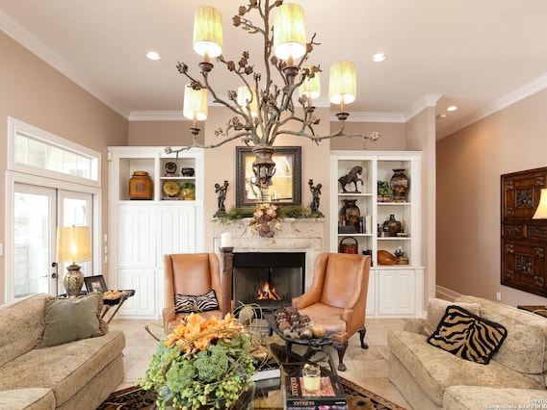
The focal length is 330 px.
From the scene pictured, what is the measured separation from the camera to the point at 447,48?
3346 mm

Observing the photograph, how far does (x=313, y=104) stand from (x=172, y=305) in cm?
324

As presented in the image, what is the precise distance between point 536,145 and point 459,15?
2.26 metres

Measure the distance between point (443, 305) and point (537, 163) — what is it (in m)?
2.58

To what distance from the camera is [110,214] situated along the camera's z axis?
15.3 ft

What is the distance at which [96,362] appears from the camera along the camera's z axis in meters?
2.33

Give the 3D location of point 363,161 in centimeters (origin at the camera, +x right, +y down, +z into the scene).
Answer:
(139, -68, 525)

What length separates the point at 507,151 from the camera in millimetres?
4651

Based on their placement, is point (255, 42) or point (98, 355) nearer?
point (98, 355)

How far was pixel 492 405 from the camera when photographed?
69.6 inches

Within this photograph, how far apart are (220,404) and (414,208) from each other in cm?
428

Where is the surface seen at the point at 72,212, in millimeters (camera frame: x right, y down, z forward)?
(-2409, 86, 3927)

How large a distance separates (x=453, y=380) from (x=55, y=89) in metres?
4.32

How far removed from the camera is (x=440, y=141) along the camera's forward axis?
6.50m

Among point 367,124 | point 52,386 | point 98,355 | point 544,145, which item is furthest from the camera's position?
point 367,124

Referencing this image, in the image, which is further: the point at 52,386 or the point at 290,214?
the point at 290,214

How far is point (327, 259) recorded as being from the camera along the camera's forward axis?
4.02m

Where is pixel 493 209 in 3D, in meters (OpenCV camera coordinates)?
(3.18, 0.06, 4.97)

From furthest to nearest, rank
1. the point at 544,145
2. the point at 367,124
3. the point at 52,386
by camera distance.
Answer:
the point at 367,124
the point at 544,145
the point at 52,386

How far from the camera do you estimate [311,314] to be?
351 cm

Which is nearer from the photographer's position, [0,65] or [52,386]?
[52,386]

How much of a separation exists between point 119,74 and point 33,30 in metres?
0.99

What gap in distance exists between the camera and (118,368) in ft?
9.10
